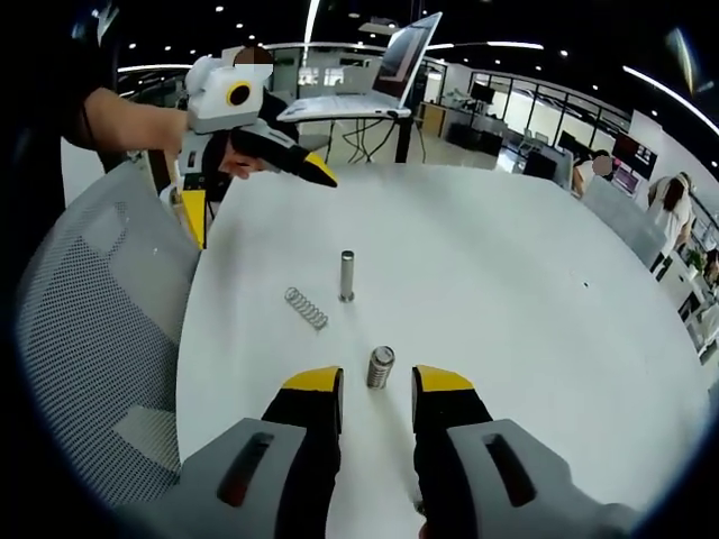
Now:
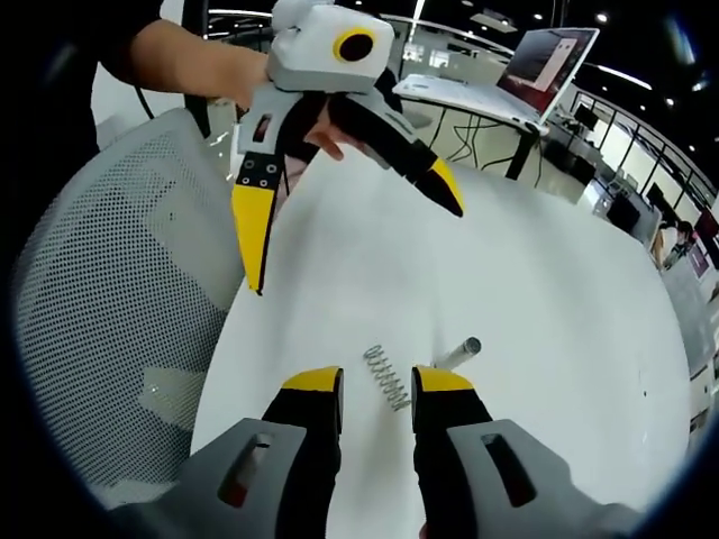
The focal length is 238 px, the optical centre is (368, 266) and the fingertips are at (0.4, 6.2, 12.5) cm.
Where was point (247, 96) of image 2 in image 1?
[176, 143]
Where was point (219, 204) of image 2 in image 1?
[164, 237]
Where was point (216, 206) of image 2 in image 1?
[161, 239]
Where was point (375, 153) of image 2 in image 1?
[268, 163]
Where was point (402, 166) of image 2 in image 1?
[287, 166]
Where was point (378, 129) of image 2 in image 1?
[265, 146]
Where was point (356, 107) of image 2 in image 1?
[248, 134]
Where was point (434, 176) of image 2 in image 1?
[308, 165]
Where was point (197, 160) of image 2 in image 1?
[144, 202]
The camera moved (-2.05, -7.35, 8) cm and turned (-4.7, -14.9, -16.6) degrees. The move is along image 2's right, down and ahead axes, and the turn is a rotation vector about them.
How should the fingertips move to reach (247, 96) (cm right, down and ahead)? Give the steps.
Same point in image 1: (176, 143)
Lens distortion: too large to triangulate
Estimated depth ≈ 13.1 cm
Right of the camera ≈ -9.3 cm
Down from the camera ≈ -13.1 cm
From the fingertips = (right, down, depth) − fingertips = (-9.3, -13.1, 13.1) − (0.4, 6.2, 12.5) = (-9.7, -19.3, 0.6) cm
Between the fingers? no
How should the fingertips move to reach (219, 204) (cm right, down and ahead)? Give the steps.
Same point in image 1: (164, 237)
Lens distortion: too large to triangulate
Estimated depth ≈ 19.0 cm
Right of the camera ≈ -14.2 cm
Down from the camera ≈ -5.9 cm
From the fingertips = (right, down, depth) − fingertips = (-14.2, -5.9, 19.0) − (0.4, 6.2, 12.5) = (-14.6, -12.1, 6.5) cm
Between the fingers? no
